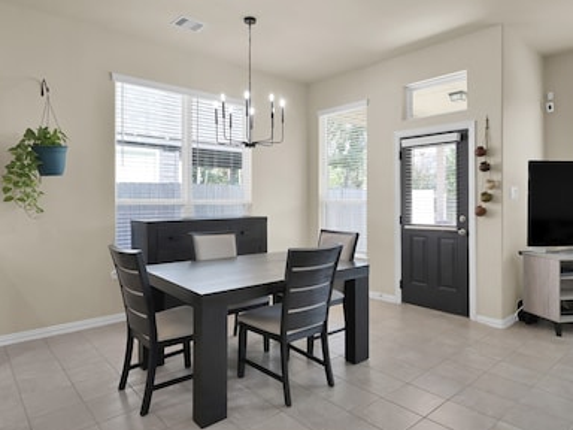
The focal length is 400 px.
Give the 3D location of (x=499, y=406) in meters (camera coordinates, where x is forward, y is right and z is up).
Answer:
(2.60, 1.33, -1.19)

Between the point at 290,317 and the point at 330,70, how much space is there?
12.9 feet

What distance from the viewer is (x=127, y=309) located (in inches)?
105

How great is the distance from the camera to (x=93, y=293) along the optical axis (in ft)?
13.3

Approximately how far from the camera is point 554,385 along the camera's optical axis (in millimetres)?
2888

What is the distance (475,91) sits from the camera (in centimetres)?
424

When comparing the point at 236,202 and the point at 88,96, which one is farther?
the point at 236,202

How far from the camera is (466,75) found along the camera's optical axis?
434cm

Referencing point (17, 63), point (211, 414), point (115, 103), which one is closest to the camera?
point (211, 414)

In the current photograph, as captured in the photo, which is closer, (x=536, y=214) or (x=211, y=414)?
(x=211, y=414)

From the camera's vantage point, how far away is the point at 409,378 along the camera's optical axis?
299 cm

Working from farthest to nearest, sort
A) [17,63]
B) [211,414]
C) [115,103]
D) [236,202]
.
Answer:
1. [236,202]
2. [115,103]
3. [17,63]
4. [211,414]

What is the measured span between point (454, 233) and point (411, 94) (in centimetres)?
177

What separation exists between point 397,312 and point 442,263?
76cm

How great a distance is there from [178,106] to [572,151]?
4.66 meters

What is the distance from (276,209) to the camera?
18.6 feet

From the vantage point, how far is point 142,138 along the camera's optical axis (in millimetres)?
4373

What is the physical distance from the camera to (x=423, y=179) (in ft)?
15.8

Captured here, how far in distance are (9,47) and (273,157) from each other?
10.6 ft

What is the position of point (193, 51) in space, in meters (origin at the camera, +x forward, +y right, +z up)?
(4.59, -1.11, 1.95)

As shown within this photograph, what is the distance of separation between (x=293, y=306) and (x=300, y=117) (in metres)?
3.98

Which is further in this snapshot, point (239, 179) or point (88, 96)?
point (239, 179)

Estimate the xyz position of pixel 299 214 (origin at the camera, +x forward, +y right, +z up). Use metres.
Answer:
(6.01, 0.18, 0.03)
